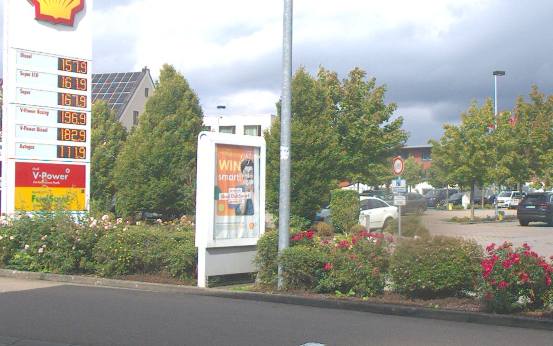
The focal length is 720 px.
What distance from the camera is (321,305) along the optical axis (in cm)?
1051

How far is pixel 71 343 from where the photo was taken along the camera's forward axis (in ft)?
26.5

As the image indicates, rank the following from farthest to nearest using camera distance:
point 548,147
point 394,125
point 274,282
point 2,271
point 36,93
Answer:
point 548,147
point 394,125
point 36,93
point 2,271
point 274,282

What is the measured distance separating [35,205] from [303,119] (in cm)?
1206

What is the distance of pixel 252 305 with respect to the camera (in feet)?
35.2

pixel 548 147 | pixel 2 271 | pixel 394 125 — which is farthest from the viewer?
pixel 548 147

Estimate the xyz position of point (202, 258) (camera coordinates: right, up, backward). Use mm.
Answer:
(-1342, -1490, -13225)

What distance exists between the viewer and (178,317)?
9686mm

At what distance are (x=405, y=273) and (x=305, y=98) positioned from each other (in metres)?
17.1

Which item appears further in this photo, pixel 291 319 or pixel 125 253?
pixel 125 253

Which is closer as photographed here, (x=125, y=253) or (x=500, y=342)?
(x=500, y=342)

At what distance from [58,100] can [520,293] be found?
495 inches

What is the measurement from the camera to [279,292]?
1167cm

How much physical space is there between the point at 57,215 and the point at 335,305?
6783 millimetres

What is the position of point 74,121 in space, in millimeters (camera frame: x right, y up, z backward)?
(-4928, 1199, -18188)

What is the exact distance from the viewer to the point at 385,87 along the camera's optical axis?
104 ft

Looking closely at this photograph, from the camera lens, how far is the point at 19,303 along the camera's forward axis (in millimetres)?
11173

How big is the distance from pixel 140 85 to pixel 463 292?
73.4m

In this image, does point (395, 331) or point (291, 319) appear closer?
point (395, 331)

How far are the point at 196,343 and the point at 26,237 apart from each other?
27.1 feet

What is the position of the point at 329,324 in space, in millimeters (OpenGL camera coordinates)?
(653, -1801, -8934)

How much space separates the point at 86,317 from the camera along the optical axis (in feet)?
32.3

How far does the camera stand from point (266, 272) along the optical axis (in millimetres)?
12924
